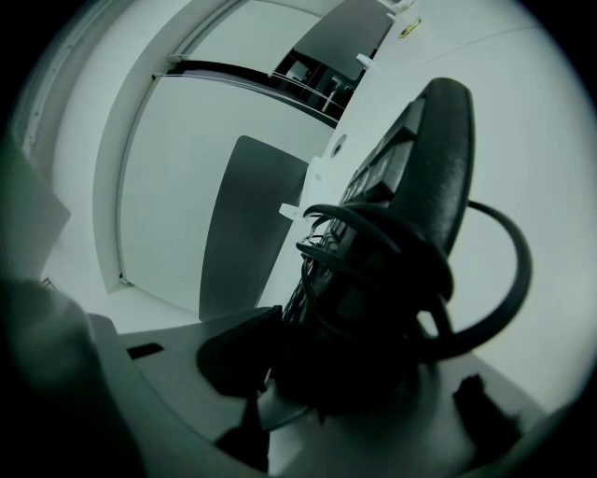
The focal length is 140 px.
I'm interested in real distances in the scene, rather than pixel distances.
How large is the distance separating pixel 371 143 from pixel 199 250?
78.8cm

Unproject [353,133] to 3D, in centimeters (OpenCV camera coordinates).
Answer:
(10.9, -22.1, 24.4)

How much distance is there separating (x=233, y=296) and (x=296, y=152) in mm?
659

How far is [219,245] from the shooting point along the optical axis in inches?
17.10

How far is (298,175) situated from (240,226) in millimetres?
243

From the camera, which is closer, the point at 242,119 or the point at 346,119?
the point at 346,119

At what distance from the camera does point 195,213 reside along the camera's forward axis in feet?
1.83

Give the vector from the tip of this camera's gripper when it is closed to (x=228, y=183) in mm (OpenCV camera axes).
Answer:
(-206, -215, 264)

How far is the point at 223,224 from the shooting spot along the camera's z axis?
0.41 m

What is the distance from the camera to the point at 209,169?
1.668ft

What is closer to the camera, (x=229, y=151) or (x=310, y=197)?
(x=310, y=197)

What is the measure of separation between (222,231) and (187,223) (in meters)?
0.33

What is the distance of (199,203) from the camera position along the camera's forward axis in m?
0.55

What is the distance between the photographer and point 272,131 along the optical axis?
19.74 inches

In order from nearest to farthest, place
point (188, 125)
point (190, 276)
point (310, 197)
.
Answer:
point (310, 197)
point (188, 125)
point (190, 276)

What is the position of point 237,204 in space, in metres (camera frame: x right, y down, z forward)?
(-0.192, -0.103, 0.400)

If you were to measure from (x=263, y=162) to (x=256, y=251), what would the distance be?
285mm

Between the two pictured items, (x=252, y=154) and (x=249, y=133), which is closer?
(x=252, y=154)

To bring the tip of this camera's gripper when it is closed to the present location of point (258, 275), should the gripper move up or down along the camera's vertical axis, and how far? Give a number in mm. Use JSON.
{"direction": "down", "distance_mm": 87}

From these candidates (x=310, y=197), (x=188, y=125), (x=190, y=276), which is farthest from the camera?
(x=190, y=276)

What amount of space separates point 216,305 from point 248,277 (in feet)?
0.73

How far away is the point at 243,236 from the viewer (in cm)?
44.2

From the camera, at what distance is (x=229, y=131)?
0.47 metres

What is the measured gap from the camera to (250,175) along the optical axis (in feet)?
1.23

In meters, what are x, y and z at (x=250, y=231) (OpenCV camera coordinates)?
(-0.162, -0.025, 0.439)

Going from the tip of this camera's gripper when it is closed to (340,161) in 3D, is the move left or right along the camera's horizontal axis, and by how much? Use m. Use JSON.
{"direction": "right", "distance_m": 0.085}

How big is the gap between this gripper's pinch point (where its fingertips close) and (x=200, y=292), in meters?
0.58
